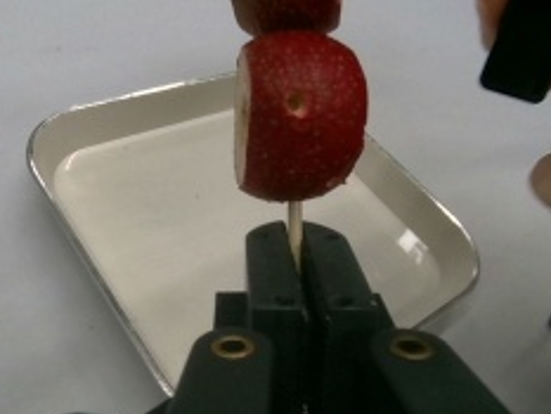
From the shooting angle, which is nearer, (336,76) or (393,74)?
(336,76)

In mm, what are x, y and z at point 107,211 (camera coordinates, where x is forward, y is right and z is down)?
(201, -67, 2)

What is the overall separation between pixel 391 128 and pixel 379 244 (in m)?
0.095

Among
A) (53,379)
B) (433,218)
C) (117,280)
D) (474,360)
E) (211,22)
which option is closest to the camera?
(53,379)

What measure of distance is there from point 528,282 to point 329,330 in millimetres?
205

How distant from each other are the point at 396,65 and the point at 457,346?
210 mm

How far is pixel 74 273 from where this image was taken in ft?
0.593

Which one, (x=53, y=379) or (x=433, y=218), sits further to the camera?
(x=433, y=218)

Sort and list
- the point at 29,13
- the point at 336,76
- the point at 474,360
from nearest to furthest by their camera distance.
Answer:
the point at 336,76 → the point at 474,360 → the point at 29,13

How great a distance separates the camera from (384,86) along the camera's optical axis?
13.07 inches

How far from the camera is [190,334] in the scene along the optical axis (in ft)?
0.575

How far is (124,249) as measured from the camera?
192 mm

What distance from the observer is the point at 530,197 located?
296 mm

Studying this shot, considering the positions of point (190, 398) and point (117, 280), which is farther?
point (117, 280)

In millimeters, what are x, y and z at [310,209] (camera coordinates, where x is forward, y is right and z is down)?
(236, 16, 1)

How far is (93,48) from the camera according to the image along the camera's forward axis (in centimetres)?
27.4

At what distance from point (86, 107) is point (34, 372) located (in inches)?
4.37

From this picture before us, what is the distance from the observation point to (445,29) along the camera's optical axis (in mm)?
415

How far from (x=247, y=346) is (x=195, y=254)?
13.2 centimetres

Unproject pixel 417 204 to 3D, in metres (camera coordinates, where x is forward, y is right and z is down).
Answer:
(0.242, 0.065, -0.001)

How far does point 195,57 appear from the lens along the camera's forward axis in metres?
0.294

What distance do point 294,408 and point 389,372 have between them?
20mm

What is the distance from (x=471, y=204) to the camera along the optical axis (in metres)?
0.276
